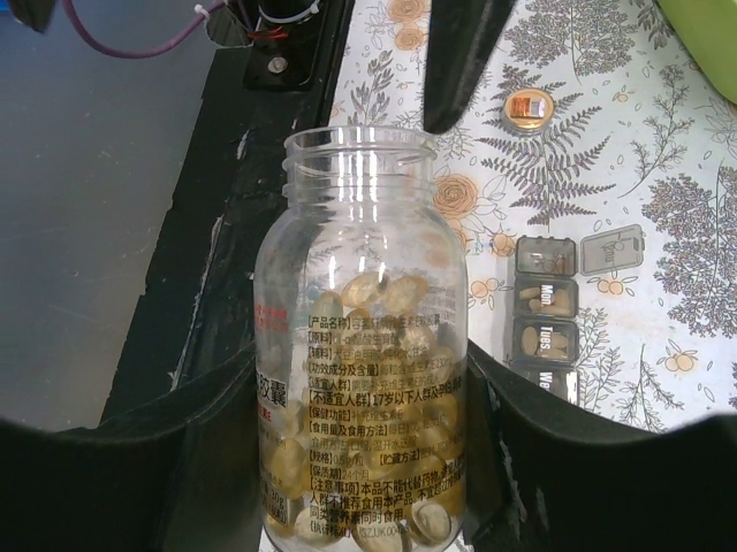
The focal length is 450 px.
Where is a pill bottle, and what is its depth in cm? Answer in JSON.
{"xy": [359, 276], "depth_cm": 9.2}
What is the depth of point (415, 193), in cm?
9.9
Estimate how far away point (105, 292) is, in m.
0.382
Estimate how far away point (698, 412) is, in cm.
27.1
